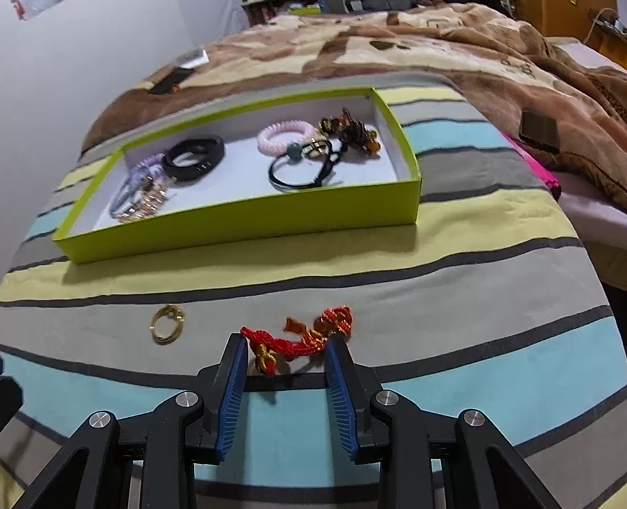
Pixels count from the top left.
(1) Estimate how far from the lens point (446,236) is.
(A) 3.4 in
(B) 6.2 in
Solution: B
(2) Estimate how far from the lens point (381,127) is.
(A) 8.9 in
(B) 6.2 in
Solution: A
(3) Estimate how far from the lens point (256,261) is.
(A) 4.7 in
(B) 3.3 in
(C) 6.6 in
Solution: C
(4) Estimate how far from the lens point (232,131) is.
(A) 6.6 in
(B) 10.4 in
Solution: B
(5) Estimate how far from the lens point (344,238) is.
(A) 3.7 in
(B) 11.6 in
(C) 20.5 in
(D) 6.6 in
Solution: D
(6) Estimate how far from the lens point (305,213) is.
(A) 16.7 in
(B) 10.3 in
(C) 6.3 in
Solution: C
